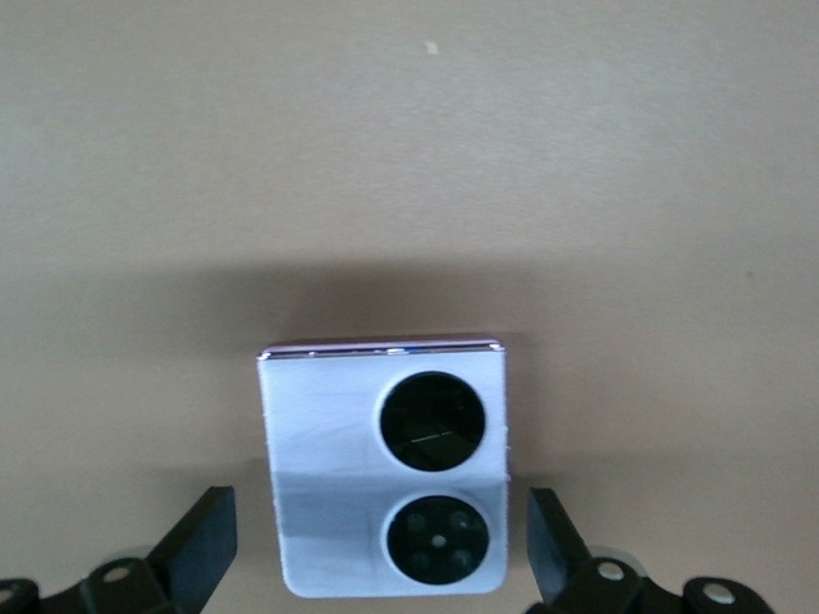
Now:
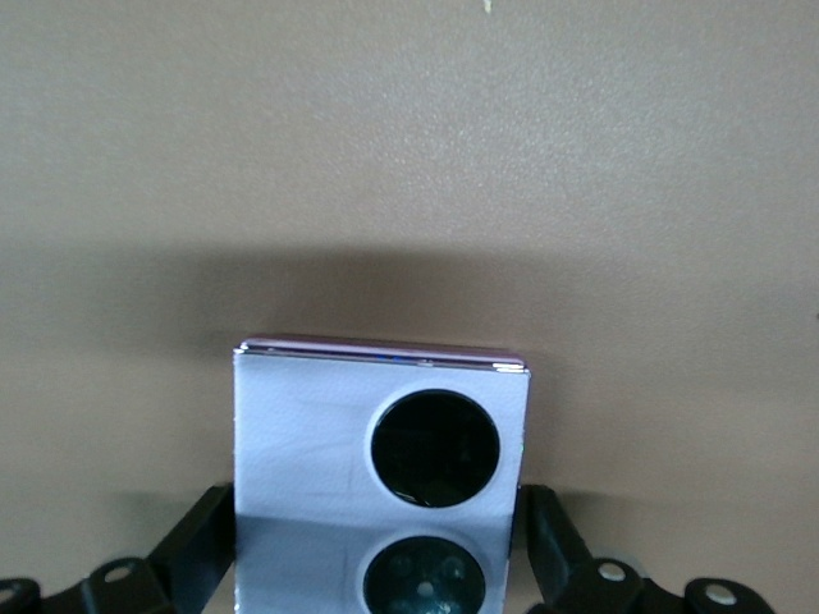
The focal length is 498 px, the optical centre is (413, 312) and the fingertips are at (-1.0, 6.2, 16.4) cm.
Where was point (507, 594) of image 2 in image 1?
[509, 540]
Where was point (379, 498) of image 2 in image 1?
[391, 468]
